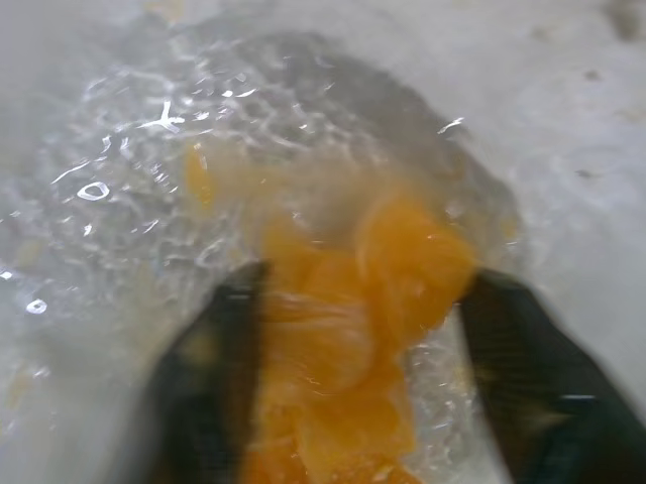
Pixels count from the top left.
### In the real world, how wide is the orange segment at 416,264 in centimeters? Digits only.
2.8

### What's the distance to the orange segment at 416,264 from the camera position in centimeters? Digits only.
8.9

